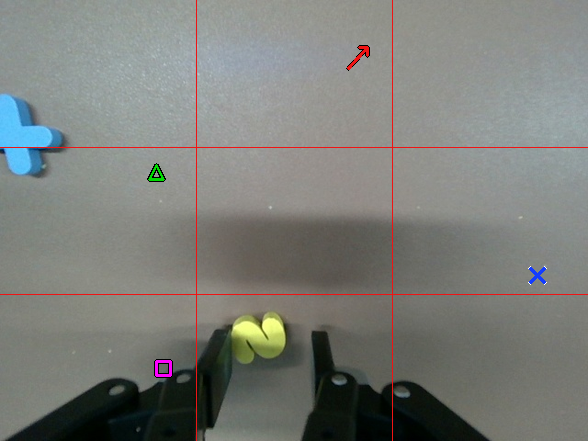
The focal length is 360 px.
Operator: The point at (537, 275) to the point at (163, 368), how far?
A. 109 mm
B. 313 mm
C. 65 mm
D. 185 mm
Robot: D
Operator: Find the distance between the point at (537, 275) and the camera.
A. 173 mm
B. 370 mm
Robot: A
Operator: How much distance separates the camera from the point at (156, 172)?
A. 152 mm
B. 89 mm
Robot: A
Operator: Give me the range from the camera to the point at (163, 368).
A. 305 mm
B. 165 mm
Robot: B
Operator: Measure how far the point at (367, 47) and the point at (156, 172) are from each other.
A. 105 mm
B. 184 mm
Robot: A
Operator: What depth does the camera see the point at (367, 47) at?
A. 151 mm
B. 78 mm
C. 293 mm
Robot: A
